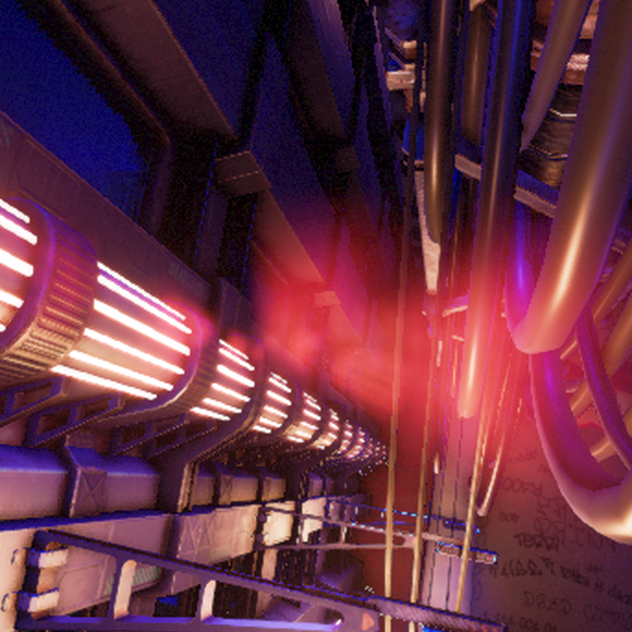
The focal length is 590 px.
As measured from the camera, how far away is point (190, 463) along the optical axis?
597 centimetres

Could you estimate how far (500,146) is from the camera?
247cm

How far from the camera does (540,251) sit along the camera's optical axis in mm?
5104

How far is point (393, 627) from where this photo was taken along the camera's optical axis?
18897 mm

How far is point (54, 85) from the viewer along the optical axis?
4.64m

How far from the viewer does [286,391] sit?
7.32 metres

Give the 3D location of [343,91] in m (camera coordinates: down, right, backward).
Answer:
(-4.16, 0.46, -11.36)

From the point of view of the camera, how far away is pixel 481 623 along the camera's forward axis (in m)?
3.07

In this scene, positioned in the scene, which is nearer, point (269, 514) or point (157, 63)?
point (157, 63)

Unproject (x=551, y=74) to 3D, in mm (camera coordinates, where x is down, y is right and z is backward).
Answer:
(-804, 781, -2117)

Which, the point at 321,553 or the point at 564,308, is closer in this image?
the point at 564,308

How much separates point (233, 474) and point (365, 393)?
12.9m

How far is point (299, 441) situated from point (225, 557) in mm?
2255

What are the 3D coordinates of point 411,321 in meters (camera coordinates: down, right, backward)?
(0.27, 3.33, -21.53)

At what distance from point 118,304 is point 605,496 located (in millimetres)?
2752

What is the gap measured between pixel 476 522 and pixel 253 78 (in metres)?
13.4

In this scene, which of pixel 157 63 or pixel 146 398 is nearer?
pixel 146 398

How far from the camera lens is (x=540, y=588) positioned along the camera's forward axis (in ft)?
54.5

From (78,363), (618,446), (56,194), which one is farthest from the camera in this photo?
(56,194)

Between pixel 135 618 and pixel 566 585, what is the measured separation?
16.3 m

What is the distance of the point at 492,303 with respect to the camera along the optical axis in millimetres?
2663

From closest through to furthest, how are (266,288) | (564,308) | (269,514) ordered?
(564,308) → (269,514) → (266,288)

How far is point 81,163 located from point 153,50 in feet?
3.82
